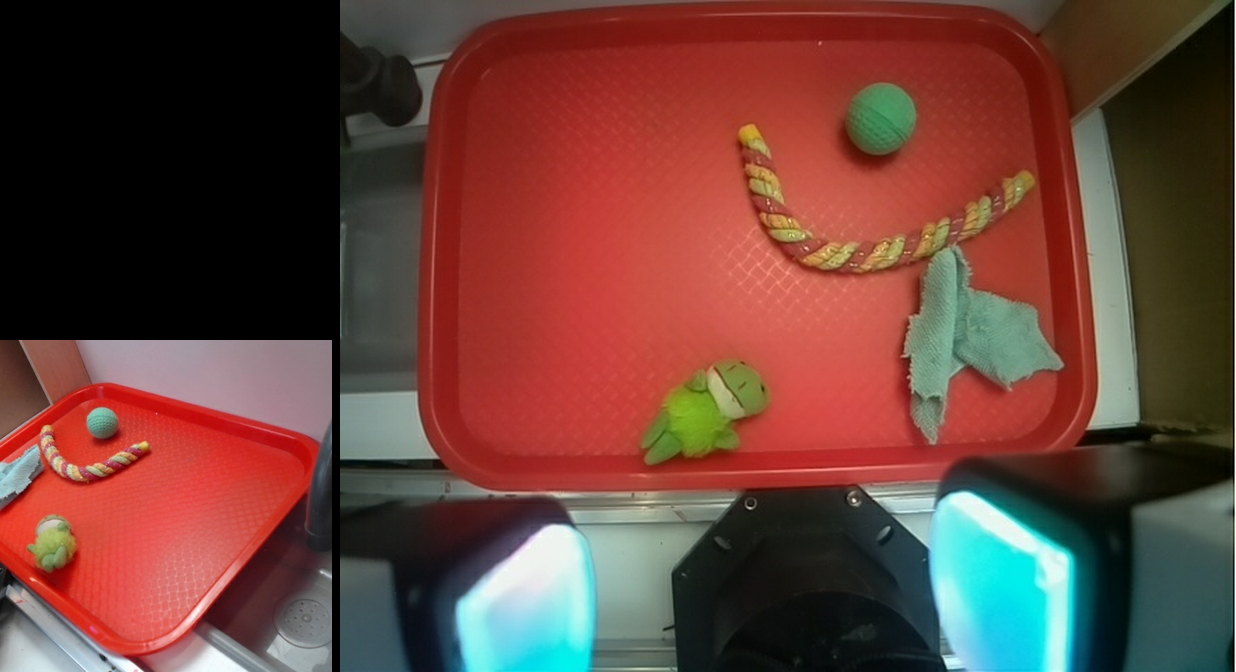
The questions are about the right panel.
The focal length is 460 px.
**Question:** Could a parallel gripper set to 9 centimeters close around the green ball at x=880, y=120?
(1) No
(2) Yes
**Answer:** (2)

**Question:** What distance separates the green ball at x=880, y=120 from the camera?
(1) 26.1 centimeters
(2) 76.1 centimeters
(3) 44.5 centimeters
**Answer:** (1)

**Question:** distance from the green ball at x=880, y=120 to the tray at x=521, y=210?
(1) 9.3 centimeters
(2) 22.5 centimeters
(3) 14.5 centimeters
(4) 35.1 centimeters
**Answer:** (2)

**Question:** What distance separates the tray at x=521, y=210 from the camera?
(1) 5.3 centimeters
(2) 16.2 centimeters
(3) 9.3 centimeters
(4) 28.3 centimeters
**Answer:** (4)

